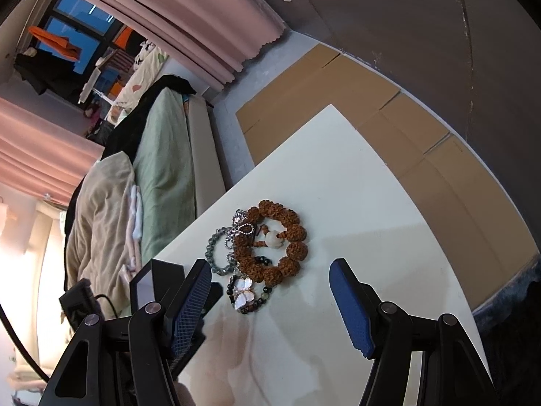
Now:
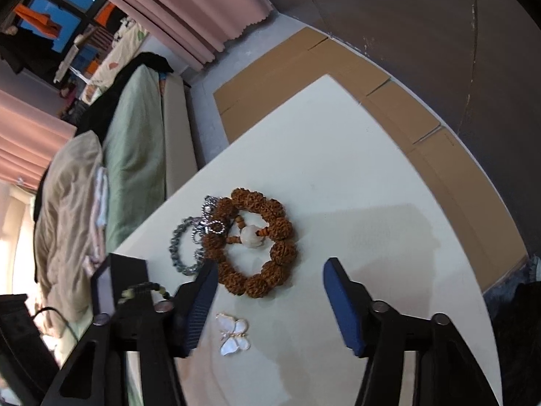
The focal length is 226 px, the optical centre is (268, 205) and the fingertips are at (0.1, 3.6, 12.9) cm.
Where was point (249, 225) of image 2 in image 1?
[272, 231]
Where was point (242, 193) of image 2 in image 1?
[267, 204]
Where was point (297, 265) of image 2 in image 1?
[308, 261]
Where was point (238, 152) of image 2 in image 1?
[261, 173]
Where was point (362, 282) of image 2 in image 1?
[369, 284]
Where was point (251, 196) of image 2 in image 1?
[273, 206]
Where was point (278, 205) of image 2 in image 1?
[294, 214]
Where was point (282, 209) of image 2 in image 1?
[296, 217]
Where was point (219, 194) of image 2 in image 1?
[248, 208]
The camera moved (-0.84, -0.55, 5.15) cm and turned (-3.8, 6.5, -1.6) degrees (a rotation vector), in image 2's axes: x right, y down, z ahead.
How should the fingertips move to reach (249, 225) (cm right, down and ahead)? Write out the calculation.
In image 1: (272, 231)
Lens distortion: small
With the camera's turn undone = (272, 231) rotated by (3.8, -6.5, 1.6) degrees = (246, 216)
Parallax in y = 216 - 225 = -9 px, too small to triangulate
Depth ≈ 18.6 cm
Right of the camera = (x - centre x) * depth / focal length = (249 - 268) * 18.6 / 226 = -1.6 cm
Down from the camera = (y - centre y) * depth / focal length = (225 - 205) * 18.6 / 226 = 1.6 cm
From the fingertips = (right, down, depth) - fingertips = (-1.6, 1.6, 18.6) - (0.1, 3.6, 12.9) = (-1.7, -2.0, 5.7) cm
Between the fingers? no
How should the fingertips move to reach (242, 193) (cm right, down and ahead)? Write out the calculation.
In image 1: (267, 204)
Lens distortion: small
With the camera's turn undone = (267, 204) rotated by (3.8, -6.5, 1.6) degrees = (241, 189)
Parallax in y = 189 - 193 = -4 px, too small to triangulate
Depth ≈ 18.9 cm
Right of the camera = (x - centre x) * depth / focal length = (242 - 268) * 18.9 / 226 = -2.2 cm
Down from the camera = (y - centre y) * depth / focal length = (193 - 205) * 18.9 / 226 = -1.0 cm
From the fingertips = (right, down, depth) - fingertips = (-2.2, -1.0, 18.9) - (0.1, 3.6, 12.9) = (-2.3, -4.6, 6.0) cm
Between the fingers? no
